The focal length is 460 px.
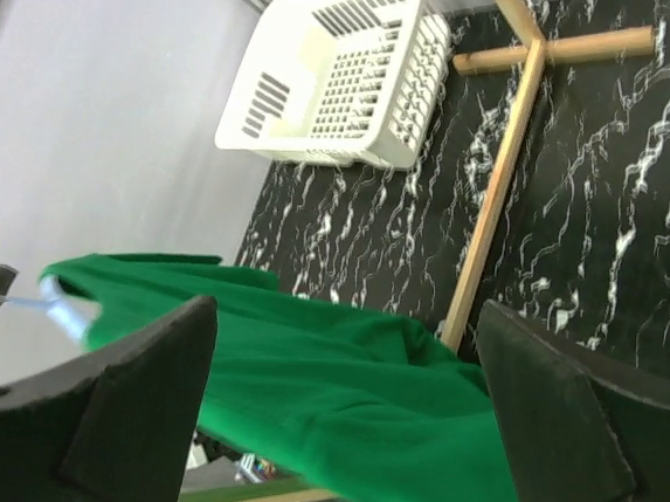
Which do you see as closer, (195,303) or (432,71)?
(195,303)

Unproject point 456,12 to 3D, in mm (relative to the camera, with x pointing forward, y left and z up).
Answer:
(761, -207, 405)

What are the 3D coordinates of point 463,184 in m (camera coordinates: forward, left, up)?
(0.665, -0.189, 0.098)

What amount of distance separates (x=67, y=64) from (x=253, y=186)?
40.8 centimetres

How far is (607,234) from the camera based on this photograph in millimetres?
516

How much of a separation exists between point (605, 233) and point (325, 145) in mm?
385

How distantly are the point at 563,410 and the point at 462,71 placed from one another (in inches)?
28.49

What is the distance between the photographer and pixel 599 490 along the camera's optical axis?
0.245 feet

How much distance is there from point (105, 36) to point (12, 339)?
539mm

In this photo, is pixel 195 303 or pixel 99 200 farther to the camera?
pixel 99 200

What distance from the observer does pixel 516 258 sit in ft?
1.914

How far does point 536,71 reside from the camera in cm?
58.8

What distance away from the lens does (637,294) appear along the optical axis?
1.577 ft

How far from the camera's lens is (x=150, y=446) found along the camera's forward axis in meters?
0.102

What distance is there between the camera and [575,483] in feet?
0.271

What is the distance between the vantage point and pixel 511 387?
0.115 meters

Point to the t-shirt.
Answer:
[320,393]

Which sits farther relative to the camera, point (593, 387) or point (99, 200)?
point (99, 200)
